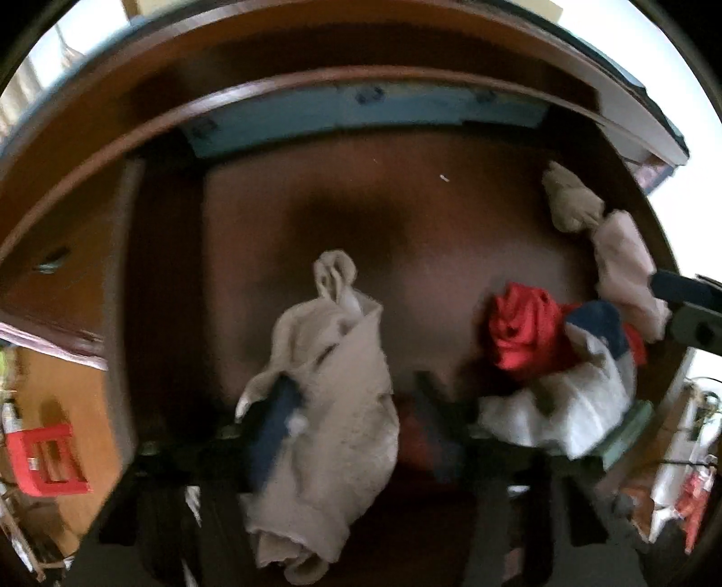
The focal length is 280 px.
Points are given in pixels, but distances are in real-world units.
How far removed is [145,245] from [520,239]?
0.261m

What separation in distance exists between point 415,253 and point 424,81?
0.376 ft

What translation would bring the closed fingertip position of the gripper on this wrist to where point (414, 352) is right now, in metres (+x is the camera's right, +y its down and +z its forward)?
(0.037, -0.008, 0.034)

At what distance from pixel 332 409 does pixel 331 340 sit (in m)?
0.031

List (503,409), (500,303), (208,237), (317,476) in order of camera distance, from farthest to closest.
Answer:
(208,237) → (500,303) → (503,409) → (317,476)

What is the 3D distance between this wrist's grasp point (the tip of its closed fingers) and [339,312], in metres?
0.034

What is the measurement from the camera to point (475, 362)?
0.541 ft

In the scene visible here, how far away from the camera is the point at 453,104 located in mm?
203

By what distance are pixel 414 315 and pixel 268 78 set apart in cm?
15.8

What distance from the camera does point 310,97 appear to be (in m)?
0.171

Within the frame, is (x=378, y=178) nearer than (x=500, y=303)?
No

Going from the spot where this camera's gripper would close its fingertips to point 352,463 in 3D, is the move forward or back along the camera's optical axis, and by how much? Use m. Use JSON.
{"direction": "back", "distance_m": 0.032}

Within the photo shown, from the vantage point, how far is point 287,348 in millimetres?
119

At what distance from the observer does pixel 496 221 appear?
0.198 m

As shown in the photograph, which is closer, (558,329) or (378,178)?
(558,329)

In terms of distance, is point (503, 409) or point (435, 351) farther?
point (435, 351)

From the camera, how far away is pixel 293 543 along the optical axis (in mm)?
71

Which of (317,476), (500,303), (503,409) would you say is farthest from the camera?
(500,303)

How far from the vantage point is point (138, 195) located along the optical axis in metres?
0.104

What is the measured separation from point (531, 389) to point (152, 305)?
199 mm

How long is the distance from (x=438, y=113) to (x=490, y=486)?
292 mm

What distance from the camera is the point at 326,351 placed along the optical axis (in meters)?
0.118

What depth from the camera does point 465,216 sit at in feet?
0.643

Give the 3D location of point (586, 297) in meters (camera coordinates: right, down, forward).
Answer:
(0.212, -0.011, 0.185)

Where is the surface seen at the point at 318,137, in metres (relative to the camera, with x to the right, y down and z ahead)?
(-0.031, -0.152, 0.210)

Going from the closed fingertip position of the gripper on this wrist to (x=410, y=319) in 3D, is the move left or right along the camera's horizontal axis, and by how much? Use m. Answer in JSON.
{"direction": "right", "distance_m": 0.036}

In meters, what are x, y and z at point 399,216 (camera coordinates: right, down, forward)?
(0.033, -0.067, 0.191)
